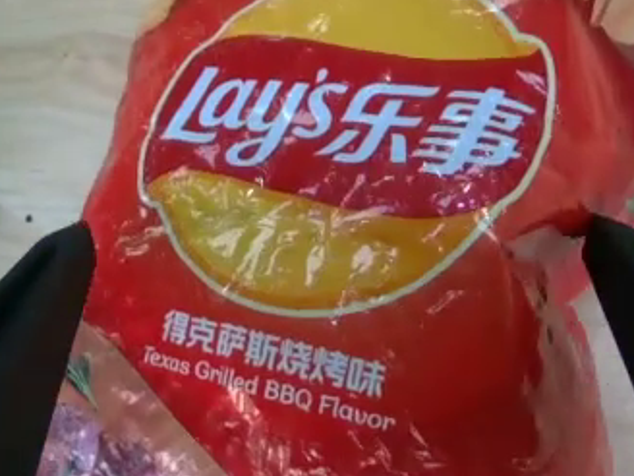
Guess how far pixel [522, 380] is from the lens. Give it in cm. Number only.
11.5
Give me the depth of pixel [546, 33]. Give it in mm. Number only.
131
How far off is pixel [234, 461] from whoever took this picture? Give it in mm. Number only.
119
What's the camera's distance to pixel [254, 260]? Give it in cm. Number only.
12.5
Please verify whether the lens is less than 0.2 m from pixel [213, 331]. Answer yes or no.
Yes
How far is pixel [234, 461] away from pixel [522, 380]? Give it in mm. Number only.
56
